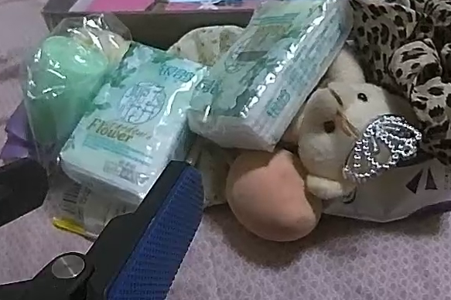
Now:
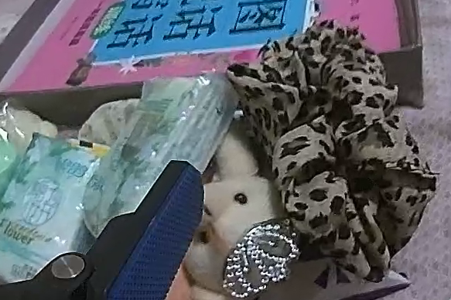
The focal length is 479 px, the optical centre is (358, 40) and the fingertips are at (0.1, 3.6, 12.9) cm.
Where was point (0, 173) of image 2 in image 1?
[94, 76]
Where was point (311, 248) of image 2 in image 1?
[429, 134]
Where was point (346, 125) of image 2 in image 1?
[450, 45]
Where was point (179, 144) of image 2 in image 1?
[308, 47]
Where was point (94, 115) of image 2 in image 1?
[184, 38]
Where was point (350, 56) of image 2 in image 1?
out of view
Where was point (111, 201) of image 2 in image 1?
[238, 94]
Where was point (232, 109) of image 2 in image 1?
[348, 28]
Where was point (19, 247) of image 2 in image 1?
[115, 144]
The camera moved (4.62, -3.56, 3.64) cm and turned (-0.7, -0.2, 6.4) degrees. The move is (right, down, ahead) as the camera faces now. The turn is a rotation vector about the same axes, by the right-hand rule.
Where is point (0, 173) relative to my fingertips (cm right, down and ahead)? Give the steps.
Same point in image 1: (94, 76)
Lens distortion: too large to triangulate
Estimated depth ≈ 17.9 cm
Right of the camera ≈ -17.5 cm
Down from the camera ≈ 6.5 cm
Offset = (right, down, depth) − fingertips = (-17.5, 6.5, 17.9) − (0.1, 3.6, 12.9) = (-17.6, 2.9, 5.0) cm
Between the fingers? no
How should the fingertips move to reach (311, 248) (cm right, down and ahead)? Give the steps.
Same point in image 1: (429, 134)
Lens distortion: large, but it mostly cancels out here
With the camera's turn undone = (429, 134) rotated by (0.7, 0.2, -6.4) degrees = (440, 119)
Shift in x = 440 − 311 = 129 px
Pixels from centre = 440 − 358 = 82 px
Depth = (focal length × move right − pixels from centre × move ahead) / shift = (479 × 4.62 − 82 × 3.64) / 129 = (2212.98 − 298.48) / 129 = 1914.5 / 129 = 14.8 cm
Right of the camera ≈ -1.6 cm
Down from the camera ≈ 6.9 cm
Offset = (right, down, depth) − fingertips = (-1.6, 6.9, 14.8) − (0.1, 3.6, 12.9) = (-1.7, 3.3, 1.9) cm
Between the fingers? no
